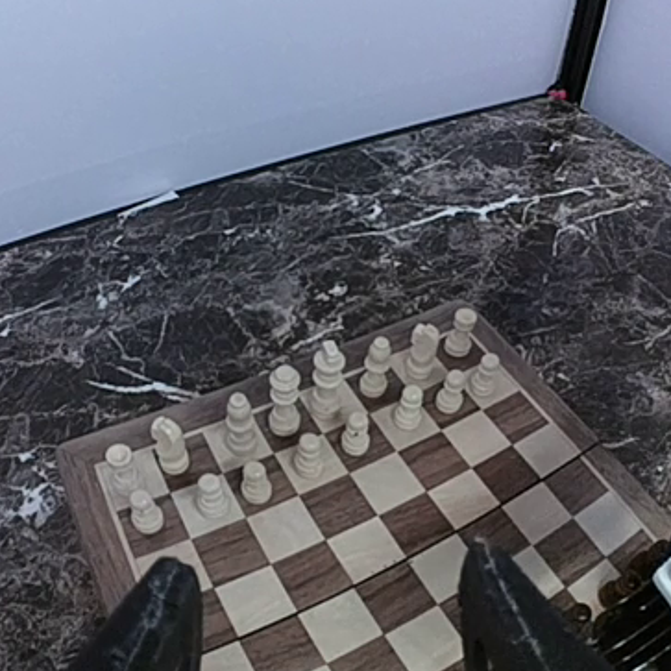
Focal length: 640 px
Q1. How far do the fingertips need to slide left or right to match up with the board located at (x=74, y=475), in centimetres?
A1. 13.6 centimetres left

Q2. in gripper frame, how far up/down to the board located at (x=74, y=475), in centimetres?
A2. 15.6 centimetres down

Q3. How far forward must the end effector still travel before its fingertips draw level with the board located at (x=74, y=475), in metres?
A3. ~0.174 metres

